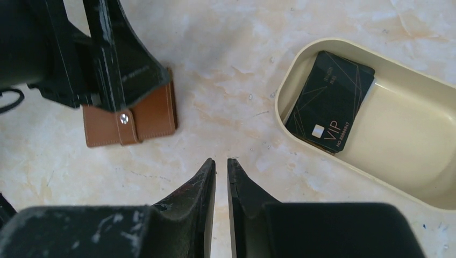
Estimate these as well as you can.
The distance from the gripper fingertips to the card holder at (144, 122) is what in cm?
The fingertips are 14.1 centimetres from the card holder at (144, 122).
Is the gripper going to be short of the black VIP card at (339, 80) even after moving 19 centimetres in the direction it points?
nope
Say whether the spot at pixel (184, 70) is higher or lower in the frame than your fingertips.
In the frame, the spot at pixel (184, 70) appears higher than the fingertips.
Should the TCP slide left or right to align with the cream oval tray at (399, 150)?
Right, no doubt.
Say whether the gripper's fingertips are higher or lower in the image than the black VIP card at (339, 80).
In the image, the gripper's fingertips appear lower than the black VIP card at (339, 80).
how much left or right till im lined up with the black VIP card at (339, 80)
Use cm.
11.1 centimetres to the right to line up with the black VIP card at (339, 80).
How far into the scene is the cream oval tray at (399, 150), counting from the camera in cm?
The camera is 23.3 centimetres from the cream oval tray at (399, 150).
